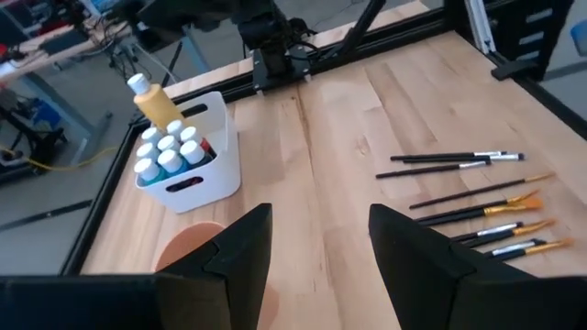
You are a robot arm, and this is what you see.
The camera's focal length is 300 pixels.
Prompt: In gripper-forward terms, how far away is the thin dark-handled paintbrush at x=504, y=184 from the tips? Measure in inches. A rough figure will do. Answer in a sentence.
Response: Depth-wise, along the approach, the thin dark-handled paintbrush at x=504, y=184 lies in front of the fingers by 9 in.

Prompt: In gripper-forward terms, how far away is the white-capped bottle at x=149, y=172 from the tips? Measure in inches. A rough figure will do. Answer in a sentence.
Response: Depth-wise, along the approach, the white-capped bottle at x=149, y=172 lies in front of the fingers by 11 in.

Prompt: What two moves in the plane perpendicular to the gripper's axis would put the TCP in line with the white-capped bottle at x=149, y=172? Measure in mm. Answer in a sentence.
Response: Aligning the claw with the white-capped bottle at x=149, y=172 in the gripper's own frame takes 217 mm to the left and 94 mm down.

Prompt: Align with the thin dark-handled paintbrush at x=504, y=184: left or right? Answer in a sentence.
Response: To center on the thin dark-handled paintbrush at x=504, y=184, the arm must translate right.

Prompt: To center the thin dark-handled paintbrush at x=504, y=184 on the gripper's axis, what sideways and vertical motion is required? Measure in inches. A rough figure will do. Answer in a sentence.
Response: The alignment correction needed for the thin dark-handled paintbrush at x=504, y=184 in the gripper's frame is 9 in to the right and 3 in down.

